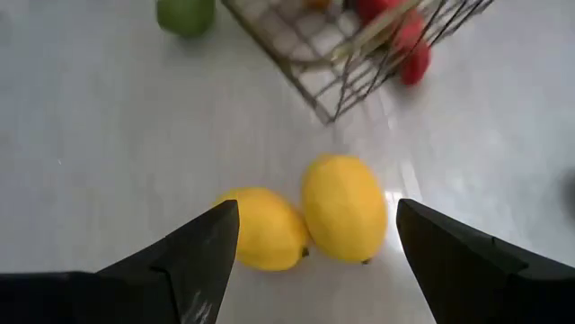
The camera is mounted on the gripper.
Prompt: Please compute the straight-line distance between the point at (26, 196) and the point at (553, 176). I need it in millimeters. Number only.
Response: 444

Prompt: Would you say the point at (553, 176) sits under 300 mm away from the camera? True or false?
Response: true

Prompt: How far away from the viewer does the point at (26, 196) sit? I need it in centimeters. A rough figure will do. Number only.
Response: 28

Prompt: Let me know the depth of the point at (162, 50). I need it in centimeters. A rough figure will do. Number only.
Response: 30

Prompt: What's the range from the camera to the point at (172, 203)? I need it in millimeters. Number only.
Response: 245

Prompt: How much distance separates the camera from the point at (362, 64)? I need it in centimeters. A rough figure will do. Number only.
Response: 24

